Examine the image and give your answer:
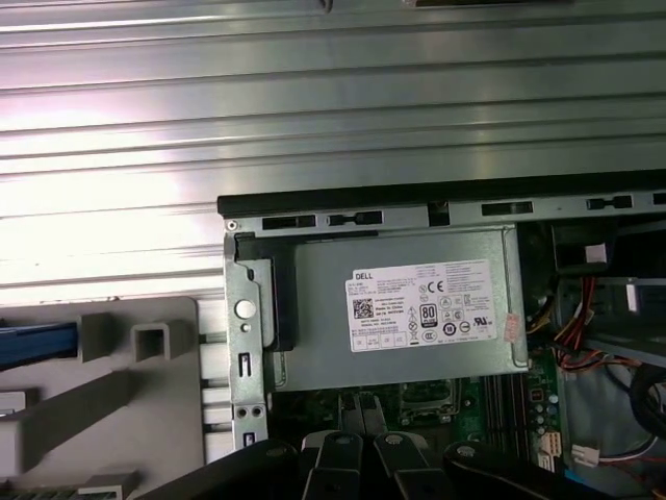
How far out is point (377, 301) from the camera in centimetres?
21.6

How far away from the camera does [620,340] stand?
31.6cm

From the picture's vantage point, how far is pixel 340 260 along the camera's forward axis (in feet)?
0.710

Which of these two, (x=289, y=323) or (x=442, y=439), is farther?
(x=442, y=439)

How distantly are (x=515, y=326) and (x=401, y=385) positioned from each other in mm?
152

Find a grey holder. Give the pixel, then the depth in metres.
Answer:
(125, 396), 0.353 metres

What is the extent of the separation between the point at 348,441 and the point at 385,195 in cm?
12.7

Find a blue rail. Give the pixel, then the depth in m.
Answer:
(35, 344), 0.283 m

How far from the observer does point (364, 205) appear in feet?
0.683

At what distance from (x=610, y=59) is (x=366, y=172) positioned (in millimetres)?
262

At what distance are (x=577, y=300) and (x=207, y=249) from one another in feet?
1.060

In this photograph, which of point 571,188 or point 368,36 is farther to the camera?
point 368,36

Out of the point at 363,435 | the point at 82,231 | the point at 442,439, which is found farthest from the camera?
the point at 82,231

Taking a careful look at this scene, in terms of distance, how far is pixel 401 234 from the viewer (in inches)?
8.50

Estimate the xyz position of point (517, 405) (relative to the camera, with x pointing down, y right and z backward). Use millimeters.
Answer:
(128, 157, -348)

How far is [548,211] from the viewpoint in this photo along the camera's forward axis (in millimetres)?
211

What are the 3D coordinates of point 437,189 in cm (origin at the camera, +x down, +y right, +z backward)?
(-3.4, 5.3, -20.9)

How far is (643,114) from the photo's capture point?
39.1 cm

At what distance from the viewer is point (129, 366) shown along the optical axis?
1.185ft
